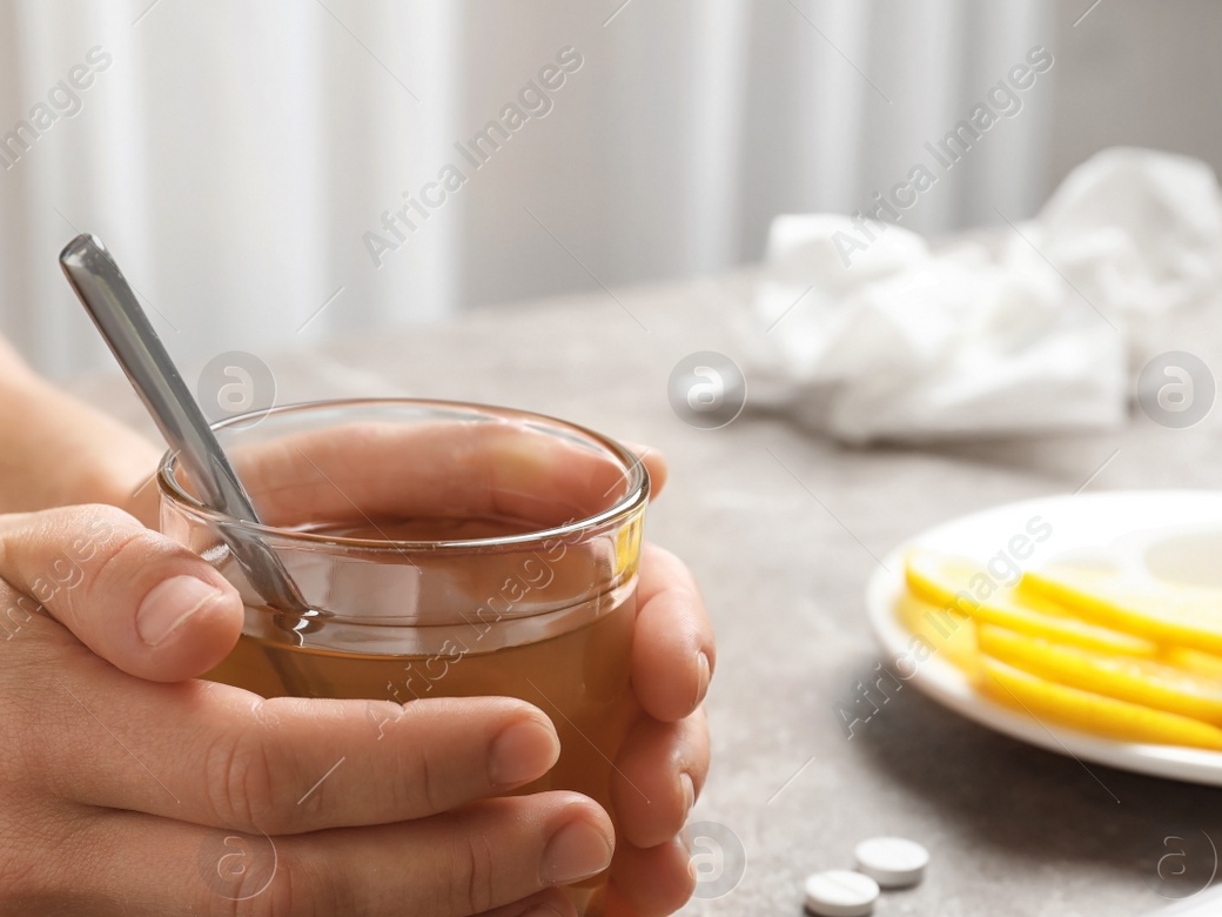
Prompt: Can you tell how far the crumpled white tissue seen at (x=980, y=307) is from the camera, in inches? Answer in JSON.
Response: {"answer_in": 28.6}

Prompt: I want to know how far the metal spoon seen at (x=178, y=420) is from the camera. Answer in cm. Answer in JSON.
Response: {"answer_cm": 38.0}

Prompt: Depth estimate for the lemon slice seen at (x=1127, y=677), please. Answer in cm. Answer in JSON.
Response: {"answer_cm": 48.7}

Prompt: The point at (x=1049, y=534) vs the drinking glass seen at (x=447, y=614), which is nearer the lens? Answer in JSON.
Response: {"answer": "drinking glass seen at (x=447, y=614)"}

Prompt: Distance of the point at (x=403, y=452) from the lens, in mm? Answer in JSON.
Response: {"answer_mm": 436}

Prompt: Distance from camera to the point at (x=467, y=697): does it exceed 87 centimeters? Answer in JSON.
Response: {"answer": false}

